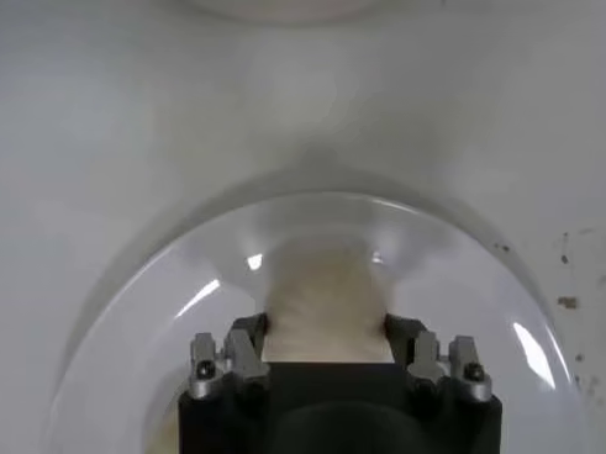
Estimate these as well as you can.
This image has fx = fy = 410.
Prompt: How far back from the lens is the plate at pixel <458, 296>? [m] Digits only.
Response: 0.255

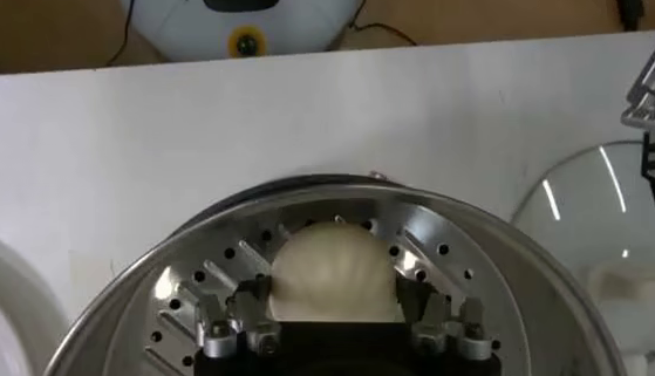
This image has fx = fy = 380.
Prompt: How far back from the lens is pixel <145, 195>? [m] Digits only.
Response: 0.362

